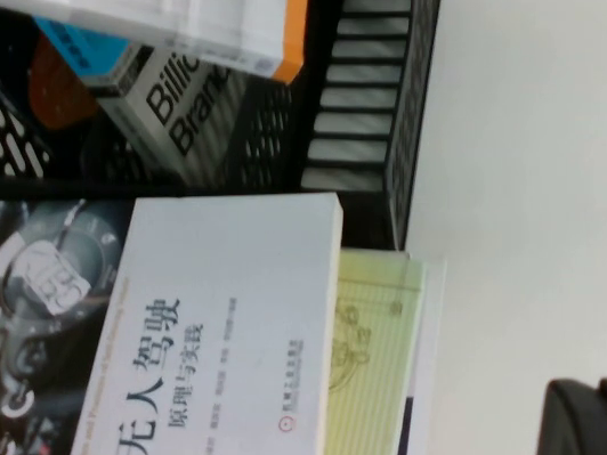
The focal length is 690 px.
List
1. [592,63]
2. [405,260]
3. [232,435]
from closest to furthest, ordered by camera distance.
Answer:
[232,435] → [405,260] → [592,63]

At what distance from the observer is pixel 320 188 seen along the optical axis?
443 millimetres

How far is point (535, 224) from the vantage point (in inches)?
16.08

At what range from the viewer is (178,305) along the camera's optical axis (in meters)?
0.316

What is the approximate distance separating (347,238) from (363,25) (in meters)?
0.218

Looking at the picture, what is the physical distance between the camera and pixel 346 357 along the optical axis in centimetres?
30.1

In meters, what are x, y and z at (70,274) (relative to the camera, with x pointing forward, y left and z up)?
(0.337, 0.112, -0.023)

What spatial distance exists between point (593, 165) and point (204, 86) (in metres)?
0.242

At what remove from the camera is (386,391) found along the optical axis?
29.0 cm

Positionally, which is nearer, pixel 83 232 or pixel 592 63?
pixel 83 232

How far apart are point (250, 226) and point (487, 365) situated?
0.492ft

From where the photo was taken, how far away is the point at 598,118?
0.439 meters

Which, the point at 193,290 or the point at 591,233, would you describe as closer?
the point at 193,290

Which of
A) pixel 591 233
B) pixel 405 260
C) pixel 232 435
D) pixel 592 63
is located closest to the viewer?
pixel 232 435

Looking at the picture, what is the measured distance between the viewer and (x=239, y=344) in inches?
11.79

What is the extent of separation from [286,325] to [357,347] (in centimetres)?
3.3

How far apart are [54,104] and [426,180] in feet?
0.783

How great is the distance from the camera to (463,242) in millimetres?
411

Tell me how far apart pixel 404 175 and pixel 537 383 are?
13.3cm

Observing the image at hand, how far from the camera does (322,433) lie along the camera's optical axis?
0.277 m

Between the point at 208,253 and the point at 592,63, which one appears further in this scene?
the point at 592,63

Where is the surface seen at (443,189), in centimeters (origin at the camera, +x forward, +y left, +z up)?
(43.3, -8.8, 2.4)

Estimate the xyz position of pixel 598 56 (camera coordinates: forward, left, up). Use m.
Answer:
(0.465, -0.197, 0.114)
